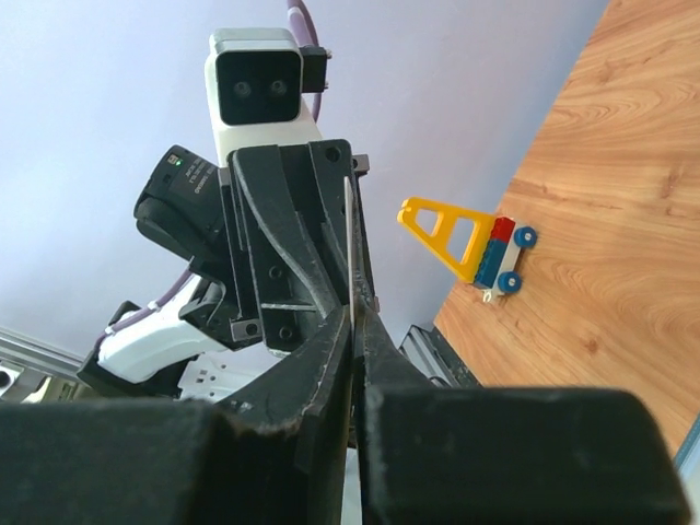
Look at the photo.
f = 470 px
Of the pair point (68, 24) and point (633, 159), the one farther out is point (68, 24).
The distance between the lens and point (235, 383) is 550 millimetres.
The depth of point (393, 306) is 839 millimetres.
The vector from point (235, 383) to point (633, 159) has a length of 507 millimetres.
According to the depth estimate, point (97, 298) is 776 millimetres from the camera.
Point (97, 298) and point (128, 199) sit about 172 millimetres from each other.
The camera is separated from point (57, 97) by 697 millimetres.
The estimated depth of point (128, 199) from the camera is 740 millimetres.
